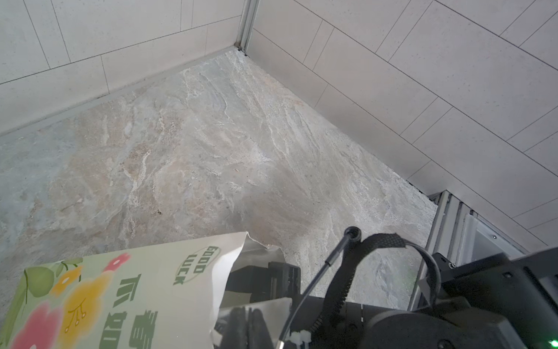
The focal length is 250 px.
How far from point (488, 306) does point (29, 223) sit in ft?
1.721

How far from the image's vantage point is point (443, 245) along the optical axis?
0.624 meters

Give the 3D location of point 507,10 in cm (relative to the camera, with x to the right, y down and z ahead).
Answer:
(41.4, -28.3, 53.5)

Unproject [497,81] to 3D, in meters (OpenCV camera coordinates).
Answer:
(0.441, -0.178, 0.589)

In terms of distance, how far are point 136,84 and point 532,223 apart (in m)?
0.988

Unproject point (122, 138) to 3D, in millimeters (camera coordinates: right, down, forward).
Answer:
(-317, -68, 458)

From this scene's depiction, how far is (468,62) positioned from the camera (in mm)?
595

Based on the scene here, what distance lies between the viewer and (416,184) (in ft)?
2.545

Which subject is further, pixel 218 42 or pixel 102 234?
pixel 218 42

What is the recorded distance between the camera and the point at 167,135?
0.502 meters

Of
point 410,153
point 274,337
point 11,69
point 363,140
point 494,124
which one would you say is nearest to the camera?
point 274,337

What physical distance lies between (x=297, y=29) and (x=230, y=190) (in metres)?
0.508

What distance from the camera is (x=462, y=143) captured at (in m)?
0.674

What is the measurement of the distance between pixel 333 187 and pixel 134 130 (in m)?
0.454

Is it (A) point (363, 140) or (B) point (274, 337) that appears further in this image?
(A) point (363, 140)

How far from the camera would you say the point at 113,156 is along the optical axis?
0.430 m

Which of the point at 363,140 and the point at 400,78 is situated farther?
the point at 363,140

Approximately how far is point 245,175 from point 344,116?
409 millimetres

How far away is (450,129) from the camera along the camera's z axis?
0.673 meters

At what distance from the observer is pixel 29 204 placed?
33.3cm

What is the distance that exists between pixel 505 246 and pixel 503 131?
0.886 feet

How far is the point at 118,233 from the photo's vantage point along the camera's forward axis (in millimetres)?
364

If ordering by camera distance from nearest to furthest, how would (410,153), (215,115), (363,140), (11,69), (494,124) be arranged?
1. (11,69)
2. (215,115)
3. (494,124)
4. (410,153)
5. (363,140)
